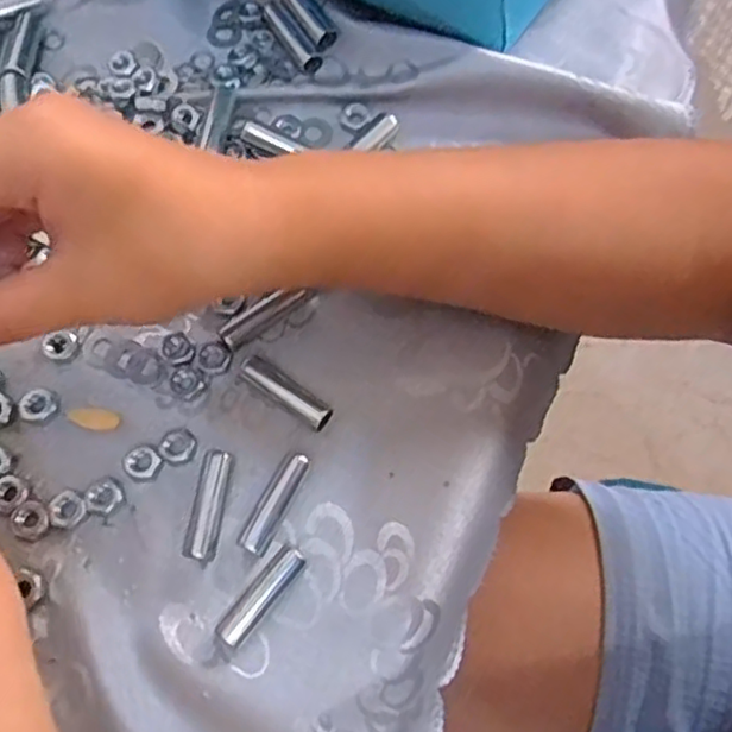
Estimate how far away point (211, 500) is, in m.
0.27
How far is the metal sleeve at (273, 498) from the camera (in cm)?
27.3
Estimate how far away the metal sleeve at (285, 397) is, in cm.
28.8
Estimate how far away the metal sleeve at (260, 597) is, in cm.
26.1
